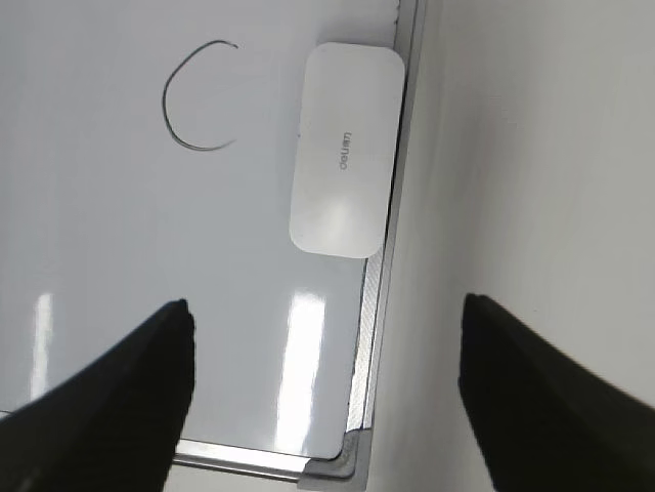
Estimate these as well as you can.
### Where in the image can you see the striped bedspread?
not in this picture

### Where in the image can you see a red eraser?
no red eraser visible

